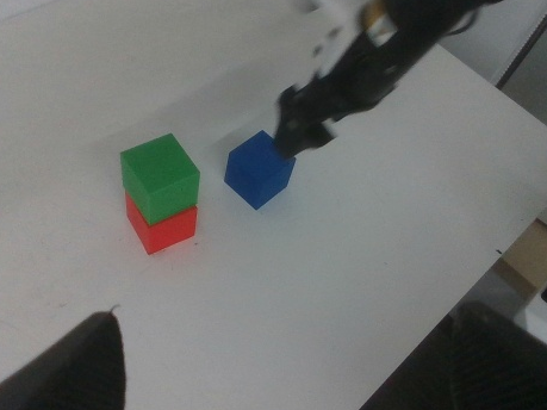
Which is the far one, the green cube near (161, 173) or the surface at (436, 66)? I'd go with the surface at (436, 66).
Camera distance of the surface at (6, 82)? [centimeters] Maybe 61.3 cm.
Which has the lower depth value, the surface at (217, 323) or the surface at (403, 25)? The surface at (403, 25), I think.
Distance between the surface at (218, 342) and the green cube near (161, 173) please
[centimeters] It comes to 16.0 cm.
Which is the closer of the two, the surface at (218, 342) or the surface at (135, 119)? The nearer one is the surface at (218, 342).
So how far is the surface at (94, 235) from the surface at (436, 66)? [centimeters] Roughly 49.6 cm.
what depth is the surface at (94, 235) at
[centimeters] 52.2 cm or so.
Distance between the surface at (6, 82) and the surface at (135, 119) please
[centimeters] My estimate is 15.1 cm.
